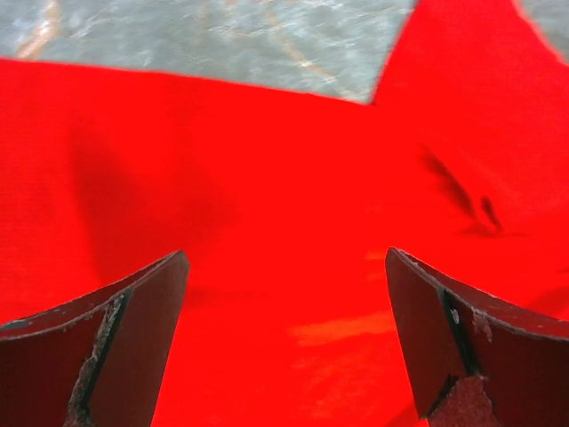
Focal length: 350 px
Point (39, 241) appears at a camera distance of 0.152 m.
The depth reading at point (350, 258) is 0.211 m.
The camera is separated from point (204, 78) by 0.178 m.
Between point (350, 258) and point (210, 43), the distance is 0.143 m.
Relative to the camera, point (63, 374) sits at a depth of 0.068 m.
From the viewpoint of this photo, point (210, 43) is 0.179 m away.
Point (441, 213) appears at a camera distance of 0.235 m.
